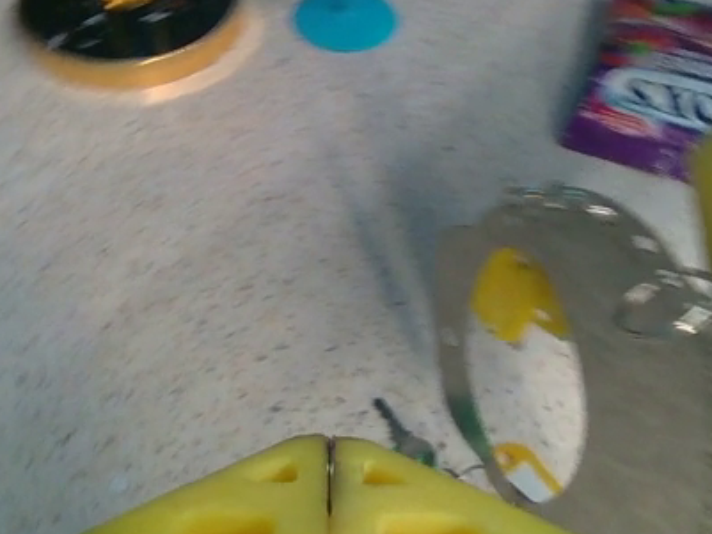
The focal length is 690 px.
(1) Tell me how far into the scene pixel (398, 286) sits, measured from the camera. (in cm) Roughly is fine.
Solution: 35
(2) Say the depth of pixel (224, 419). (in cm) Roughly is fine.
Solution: 31
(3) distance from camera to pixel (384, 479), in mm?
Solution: 81
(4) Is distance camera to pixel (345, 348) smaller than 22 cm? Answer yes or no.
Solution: No
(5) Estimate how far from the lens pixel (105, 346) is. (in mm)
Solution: 324
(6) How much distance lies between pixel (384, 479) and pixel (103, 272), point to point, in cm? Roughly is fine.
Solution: 30
